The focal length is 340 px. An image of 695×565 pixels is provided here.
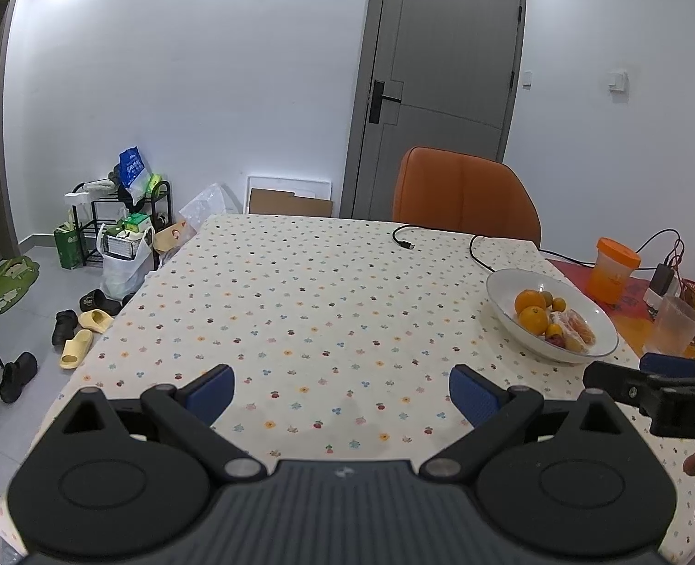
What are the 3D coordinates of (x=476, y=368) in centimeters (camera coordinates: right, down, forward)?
(13.4, 8.9, 33.0)

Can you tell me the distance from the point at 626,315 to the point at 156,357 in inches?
29.85

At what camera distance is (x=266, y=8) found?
132.8 cm

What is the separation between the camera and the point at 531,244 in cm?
70.9

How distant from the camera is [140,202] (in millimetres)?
1605

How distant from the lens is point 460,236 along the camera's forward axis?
0.69 metres

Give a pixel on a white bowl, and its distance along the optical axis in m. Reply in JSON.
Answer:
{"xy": [504, 283], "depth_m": 0.459}

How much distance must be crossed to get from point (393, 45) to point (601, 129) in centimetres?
110.7

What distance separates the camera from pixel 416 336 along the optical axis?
374 mm

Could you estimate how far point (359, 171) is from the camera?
1796mm

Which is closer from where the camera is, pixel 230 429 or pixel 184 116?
pixel 230 429

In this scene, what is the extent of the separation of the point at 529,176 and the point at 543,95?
17.36 inches

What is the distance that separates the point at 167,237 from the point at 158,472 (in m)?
1.86

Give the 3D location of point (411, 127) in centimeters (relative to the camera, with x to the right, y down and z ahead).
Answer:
(34.8, -83.8, 169.0)

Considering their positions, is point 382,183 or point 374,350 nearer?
point 374,350

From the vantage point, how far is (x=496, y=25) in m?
1.38

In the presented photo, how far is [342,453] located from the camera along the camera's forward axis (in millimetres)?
231

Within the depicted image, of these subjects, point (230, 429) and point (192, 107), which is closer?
point (230, 429)
